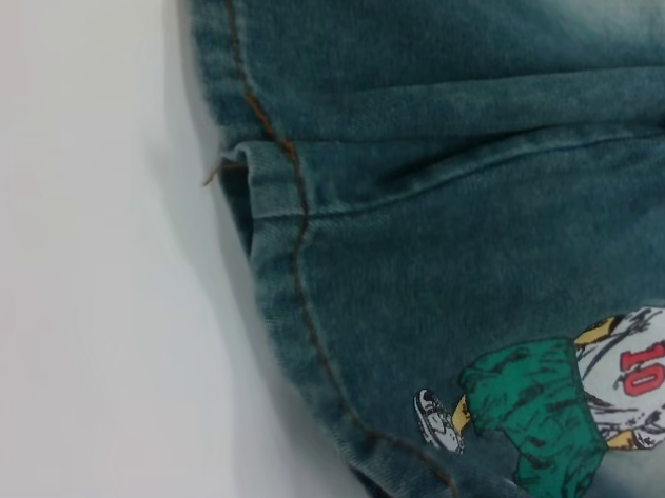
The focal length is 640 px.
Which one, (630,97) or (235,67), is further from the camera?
(630,97)

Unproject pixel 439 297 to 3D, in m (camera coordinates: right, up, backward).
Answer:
(0.033, -0.015, -0.197)

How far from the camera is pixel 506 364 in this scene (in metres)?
0.21

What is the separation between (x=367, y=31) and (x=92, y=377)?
130mm

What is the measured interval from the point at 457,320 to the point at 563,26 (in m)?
0.13

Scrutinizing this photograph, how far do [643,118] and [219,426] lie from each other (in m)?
0.19

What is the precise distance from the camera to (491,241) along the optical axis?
0.21m

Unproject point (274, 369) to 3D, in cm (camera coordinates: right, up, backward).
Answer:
(-1.7, -3.5, -18.6)

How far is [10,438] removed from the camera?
15.3 cm

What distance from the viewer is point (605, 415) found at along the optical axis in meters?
0.23

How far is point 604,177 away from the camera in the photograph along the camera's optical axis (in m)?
0.23

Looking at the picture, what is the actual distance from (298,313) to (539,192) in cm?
9.5

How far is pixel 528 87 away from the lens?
21.1cm

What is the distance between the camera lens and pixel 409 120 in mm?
194

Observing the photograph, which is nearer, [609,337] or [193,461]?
[193,461]

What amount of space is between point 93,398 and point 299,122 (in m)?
0.09

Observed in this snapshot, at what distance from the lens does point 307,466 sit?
18.6 centimetres

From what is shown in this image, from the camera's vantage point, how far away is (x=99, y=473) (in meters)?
0.16

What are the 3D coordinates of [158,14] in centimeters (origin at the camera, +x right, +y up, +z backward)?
(-4.9, 6.7, -18.4)

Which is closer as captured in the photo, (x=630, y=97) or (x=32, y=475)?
(x=32, y=475)

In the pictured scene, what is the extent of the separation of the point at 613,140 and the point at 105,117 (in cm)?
17.2
